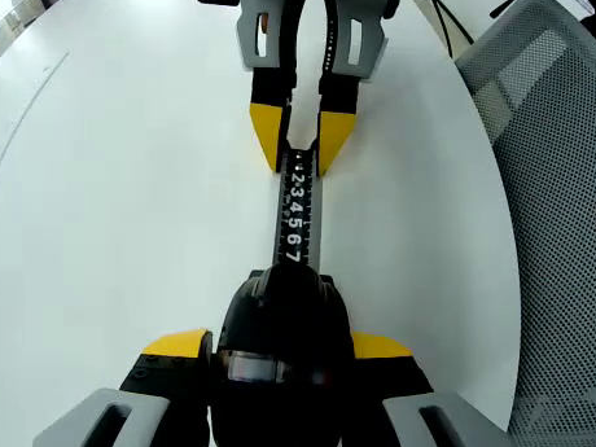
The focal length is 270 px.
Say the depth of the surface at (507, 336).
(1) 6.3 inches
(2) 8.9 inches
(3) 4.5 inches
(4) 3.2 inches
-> 1
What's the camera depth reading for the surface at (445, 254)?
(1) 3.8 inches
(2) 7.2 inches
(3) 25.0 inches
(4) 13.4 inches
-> 2
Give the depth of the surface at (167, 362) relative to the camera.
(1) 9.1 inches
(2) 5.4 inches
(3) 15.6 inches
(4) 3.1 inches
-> 4
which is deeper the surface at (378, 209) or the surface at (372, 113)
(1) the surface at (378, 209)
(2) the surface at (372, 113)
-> 2
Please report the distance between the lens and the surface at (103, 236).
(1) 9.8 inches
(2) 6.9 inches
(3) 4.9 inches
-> 2
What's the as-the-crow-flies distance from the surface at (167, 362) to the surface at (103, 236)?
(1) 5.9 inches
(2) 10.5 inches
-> 1
